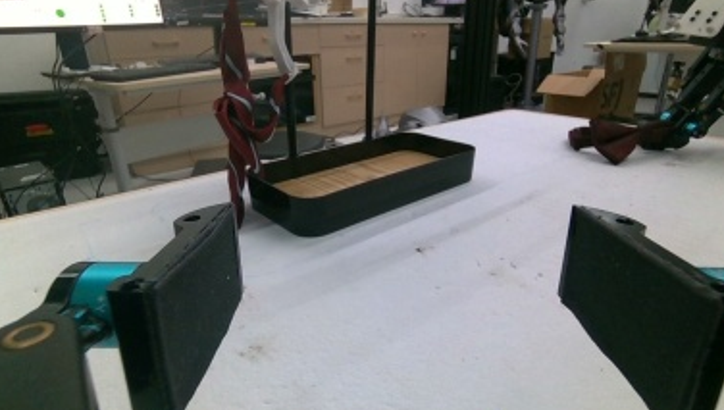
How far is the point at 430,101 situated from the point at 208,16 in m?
2.060

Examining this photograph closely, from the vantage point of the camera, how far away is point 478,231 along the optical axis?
0.304 meters

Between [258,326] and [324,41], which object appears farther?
[324,41]

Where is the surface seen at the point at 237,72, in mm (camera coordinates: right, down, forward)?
(-89, -96, 300)

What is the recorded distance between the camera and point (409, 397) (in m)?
0.170

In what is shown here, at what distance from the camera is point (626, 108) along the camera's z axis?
7.510 ft

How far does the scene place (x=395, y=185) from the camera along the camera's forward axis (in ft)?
1.093

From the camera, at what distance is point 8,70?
2.311 m

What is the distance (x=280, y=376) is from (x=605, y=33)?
4295mm

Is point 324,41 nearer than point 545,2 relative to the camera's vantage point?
Yes

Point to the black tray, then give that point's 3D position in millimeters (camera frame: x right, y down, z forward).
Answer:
[366, 203], at (4, -1, 318)

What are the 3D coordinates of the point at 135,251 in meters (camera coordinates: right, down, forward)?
(-0.155, 0.032, 0.285)

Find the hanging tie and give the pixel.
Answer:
[241,122]

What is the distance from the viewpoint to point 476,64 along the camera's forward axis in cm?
188.1

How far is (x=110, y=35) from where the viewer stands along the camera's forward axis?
6.880 feet

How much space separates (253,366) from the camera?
0.187 meters

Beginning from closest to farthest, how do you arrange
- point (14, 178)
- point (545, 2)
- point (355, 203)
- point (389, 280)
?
point (389, 280) < point (355, 203) < point (14, 178) < point (545, 2)

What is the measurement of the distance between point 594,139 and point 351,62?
8.750ft

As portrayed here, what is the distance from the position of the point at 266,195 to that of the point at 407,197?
0.114m
